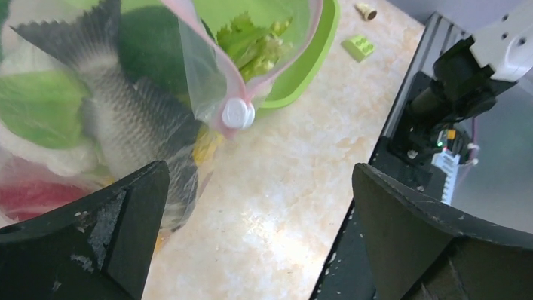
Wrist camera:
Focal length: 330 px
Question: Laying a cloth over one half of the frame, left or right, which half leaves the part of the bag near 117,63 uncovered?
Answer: right

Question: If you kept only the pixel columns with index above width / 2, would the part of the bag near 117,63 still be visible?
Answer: no

